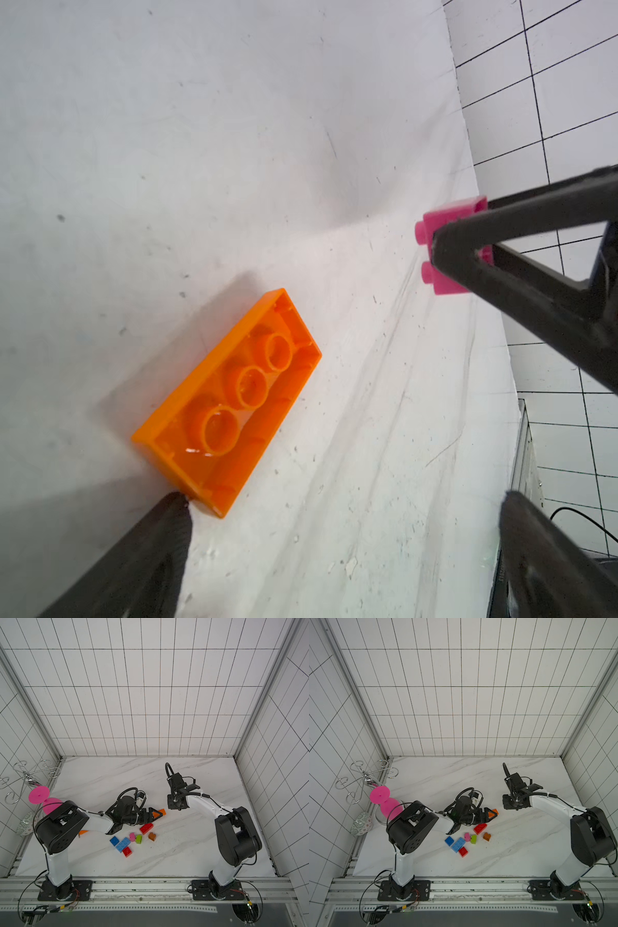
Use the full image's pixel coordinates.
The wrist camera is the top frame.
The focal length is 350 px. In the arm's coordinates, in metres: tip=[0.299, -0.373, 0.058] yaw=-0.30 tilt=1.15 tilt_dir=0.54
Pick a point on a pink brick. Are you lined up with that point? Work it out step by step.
Pink brick: pixel (452, 214)
Going straight down, the gripper lands at: (242, 490)
Error right in the picture: about 0.039 m
Error up in the picture: about 0.095 m
Picture right, in the arm's axes = (cos(yaw), sin(yaw)) = (cos(-0.30), sin(-0.30)) = (0.955, -0.296)
Picture up, in the arm's axes = (-sin(yaw), cos(yaw)) = (0.296, 0.955)
Move = error right * picture right + error up * picture up = 0.039 * (0.955, -0.296) + 0.095 * (0.296, 0.955) = (0.065, 0.079) m
New position = tip + move = (0.299, -0.373) + (0.065, 0.079) = (0.364, -0.294) m
Distance to move = sqrt(0.065^2 + 0.079^2) = 0.102 m
Lined up (within 0.02 m)? 0.102 >= 0.02, so no
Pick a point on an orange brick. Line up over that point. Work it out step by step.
Orange brick: pixel (226, 403)
Going straight down, the gripper lands at: (242, 490)
Error right in the picture: about -0.017 m
Error up in the picture: about 0.026 m
Picture right, in the arm's axes = (cos(yaw), sin(yaw)) = (cos(-0.30), sin(-0.30)) = (0.955, -0.296)
Picture up, in the arm's axes = (-sin(yaw), cos(yaw)) = (0.296, 0.955)
Move = error right * picture right + error up * picture up = -0.017 * (0.955, -0.296) + 0.026 * (0.296, 0.955) = (-0.009, 0.030) m
New position = tip + move = (0.299, -0.373) + (-0.009, 0.030) = (0.290, -0.343) m
Distance to move = sqrt((-0.009)^2 + 0.030^2) = 0.031 m
Lined up already (within 0.02 m)? 0.031 >= 0.02, so no
